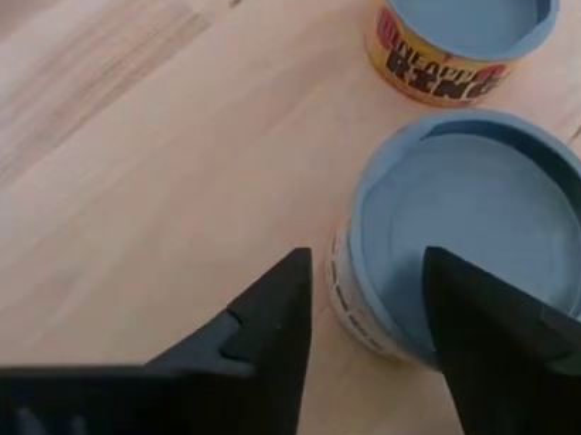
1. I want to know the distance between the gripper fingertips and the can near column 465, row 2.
About 4 in
